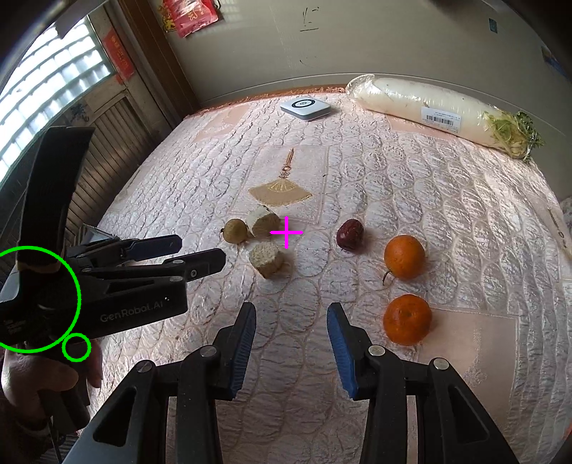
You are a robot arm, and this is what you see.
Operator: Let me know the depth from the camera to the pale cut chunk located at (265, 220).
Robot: 19.4 cm.
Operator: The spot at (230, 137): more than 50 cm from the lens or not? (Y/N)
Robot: N.
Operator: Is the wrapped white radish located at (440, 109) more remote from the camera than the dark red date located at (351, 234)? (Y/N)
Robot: Y.
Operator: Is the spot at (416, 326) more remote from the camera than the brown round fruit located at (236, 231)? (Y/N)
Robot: N.
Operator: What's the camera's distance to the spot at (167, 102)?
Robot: 54.8 cm.
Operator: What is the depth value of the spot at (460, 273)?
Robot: 14.2 cm.
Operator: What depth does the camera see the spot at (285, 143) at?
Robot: 29.3 cm.
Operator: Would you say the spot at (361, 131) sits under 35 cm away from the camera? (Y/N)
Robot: Y.
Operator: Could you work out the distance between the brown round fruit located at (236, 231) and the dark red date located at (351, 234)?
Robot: 10.3 cm.
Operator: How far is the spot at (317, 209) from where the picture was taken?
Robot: 21.4 cm.
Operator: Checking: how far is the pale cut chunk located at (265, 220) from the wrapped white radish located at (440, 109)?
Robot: 28.7 cm.
